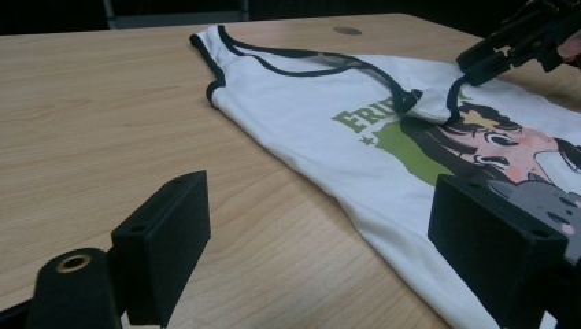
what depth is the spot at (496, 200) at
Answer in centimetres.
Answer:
Estimated at 7.8cm.
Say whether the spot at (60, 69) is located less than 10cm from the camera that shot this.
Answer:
No.
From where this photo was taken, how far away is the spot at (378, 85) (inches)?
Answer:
Maybe 12.5in.
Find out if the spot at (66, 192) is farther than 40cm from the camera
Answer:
No.
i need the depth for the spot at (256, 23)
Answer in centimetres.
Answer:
The spot at (256, 23) sits about 47.7cm away.
